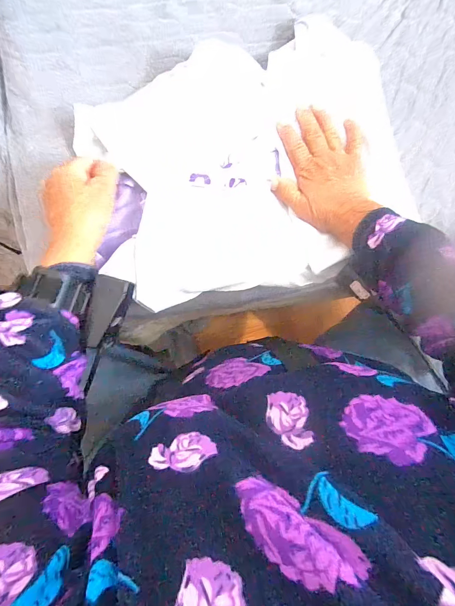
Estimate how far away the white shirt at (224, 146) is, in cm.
38.5
